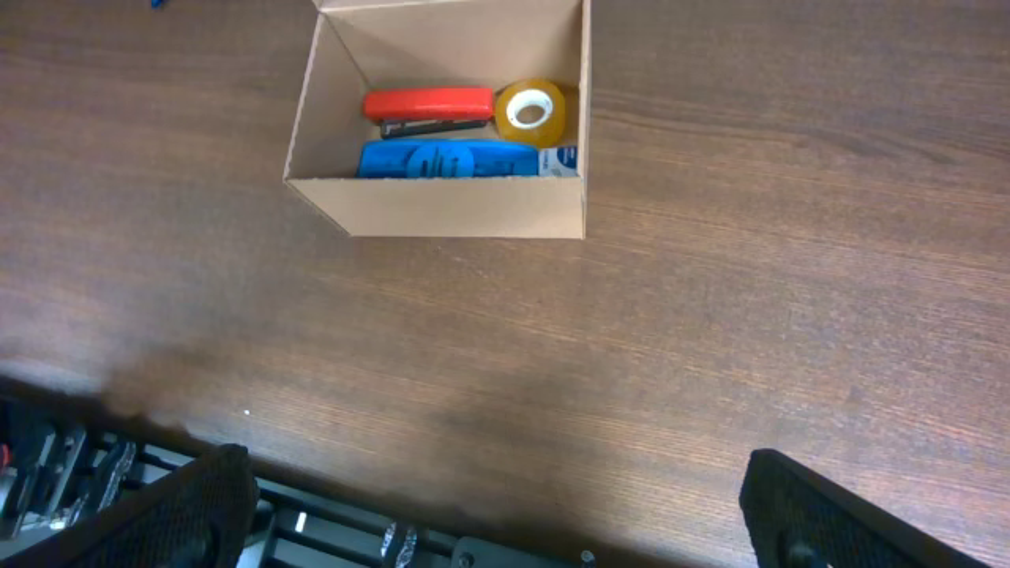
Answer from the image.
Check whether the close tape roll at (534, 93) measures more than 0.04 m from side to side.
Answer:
Yes.
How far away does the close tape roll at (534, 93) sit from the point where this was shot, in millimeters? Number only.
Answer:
411
